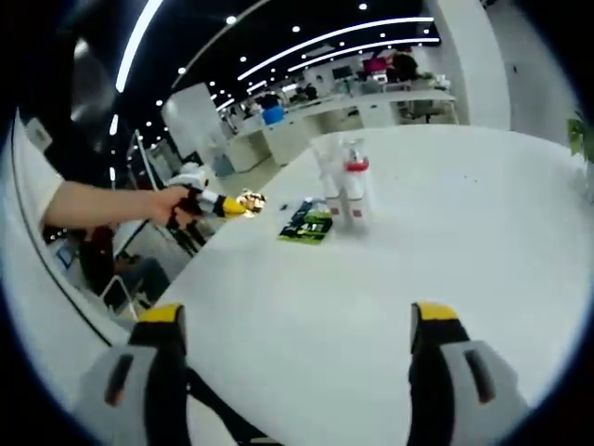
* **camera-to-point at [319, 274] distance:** 0.32 m.
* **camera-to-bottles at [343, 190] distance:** 0.33 m.
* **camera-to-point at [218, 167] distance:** 3.96 m.
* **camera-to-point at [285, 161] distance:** 3.06 m.
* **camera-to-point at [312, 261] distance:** 0.35 m.
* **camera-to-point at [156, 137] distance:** 3.69 m.
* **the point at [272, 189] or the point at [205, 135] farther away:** The point at [205, 135].
